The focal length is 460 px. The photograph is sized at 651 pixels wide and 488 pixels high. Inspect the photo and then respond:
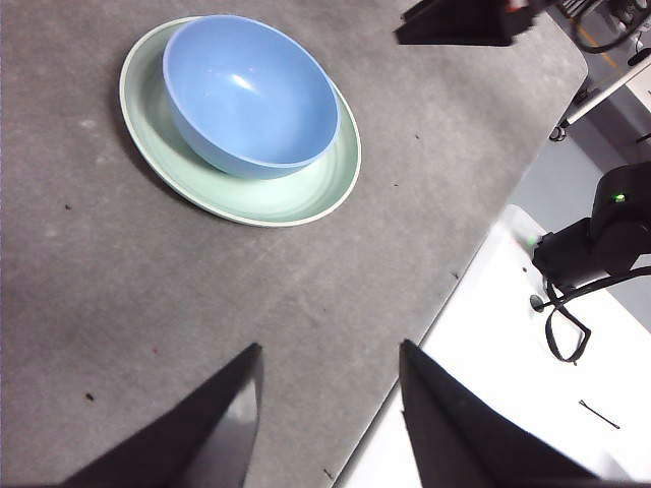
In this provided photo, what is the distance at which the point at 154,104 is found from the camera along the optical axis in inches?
13.94

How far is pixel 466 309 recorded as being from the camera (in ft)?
1.430

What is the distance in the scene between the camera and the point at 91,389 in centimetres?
26.8

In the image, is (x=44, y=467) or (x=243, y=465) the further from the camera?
(x=44, y=467)

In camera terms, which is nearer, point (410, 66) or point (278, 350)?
point (278, 350)

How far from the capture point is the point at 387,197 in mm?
448

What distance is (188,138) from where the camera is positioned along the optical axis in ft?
1.063

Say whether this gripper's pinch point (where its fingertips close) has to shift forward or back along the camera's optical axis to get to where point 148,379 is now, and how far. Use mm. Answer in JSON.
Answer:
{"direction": "forward", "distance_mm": 161}

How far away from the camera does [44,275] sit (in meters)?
0.280

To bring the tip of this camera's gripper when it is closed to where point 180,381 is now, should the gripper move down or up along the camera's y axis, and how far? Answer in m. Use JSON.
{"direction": "down", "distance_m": 0.057}

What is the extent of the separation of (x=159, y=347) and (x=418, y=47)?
0.477 m

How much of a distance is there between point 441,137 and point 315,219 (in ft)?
0.771

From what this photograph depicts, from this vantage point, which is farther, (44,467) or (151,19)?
(151,19)

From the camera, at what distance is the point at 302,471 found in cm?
30.7

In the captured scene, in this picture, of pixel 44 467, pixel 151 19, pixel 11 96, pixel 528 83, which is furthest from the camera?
pixel 528 83

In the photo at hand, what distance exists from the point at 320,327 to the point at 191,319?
3.84 inches

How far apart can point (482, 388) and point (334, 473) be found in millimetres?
161

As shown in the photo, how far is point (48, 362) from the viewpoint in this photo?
26.3 cm

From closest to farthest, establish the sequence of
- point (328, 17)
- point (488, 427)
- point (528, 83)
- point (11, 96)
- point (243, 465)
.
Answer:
point (488, 427)
point (243, 465)
point (11, 96)
point (328, 17)
point (528, 83)

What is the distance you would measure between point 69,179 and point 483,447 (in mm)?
319

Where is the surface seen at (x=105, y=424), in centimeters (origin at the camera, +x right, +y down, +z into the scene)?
(-13.0, 10.3, 26.5)

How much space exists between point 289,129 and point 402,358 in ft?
1.044

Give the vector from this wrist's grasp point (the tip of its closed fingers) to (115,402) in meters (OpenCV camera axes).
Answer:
(-0.128, 0.063, 0.149)

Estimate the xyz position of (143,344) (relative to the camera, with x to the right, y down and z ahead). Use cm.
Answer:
(-11.9, 6.3, 29.1)

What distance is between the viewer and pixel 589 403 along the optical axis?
463 mm

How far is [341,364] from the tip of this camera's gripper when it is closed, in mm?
236

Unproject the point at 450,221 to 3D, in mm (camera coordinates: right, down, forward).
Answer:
(121, -24, 476)
